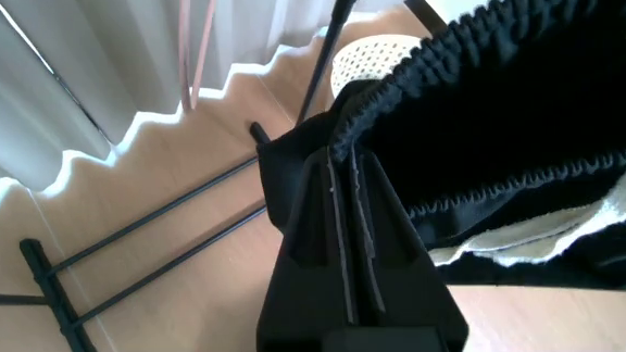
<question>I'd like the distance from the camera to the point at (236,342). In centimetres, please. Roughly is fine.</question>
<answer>107 centimetres.</answer>
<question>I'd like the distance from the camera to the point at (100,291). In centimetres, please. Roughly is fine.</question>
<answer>105 centimetres.</answer>
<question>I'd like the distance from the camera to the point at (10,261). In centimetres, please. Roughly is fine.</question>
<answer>103 centimetres.</answer>
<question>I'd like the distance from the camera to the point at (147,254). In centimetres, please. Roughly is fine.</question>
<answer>111 centimetres.</answer>
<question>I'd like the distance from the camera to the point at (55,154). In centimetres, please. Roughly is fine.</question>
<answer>110 centimetres.</answer>
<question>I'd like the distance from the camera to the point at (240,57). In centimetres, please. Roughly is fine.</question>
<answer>133 centimetres.</answer>
